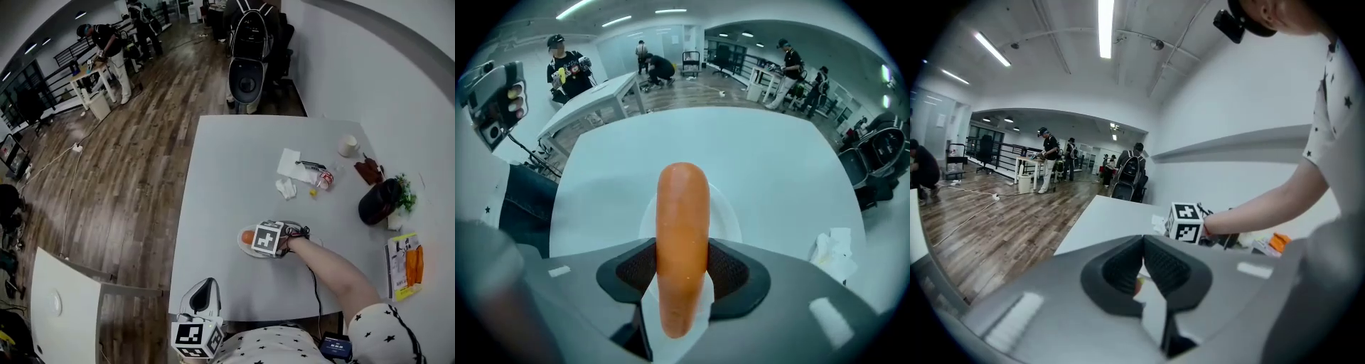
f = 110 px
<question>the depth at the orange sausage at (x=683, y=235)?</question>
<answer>7.5 centimeters</answer>
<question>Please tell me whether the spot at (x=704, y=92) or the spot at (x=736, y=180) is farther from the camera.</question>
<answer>the spot at (x=704, y=92)</answer>
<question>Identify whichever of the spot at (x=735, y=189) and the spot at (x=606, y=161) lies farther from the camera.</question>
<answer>the spot at (x=606, y=161)</answer>
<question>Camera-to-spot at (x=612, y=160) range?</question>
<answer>20.6 centimeters</answer>
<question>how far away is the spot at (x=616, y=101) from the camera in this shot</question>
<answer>42.9 centimeters</answer>
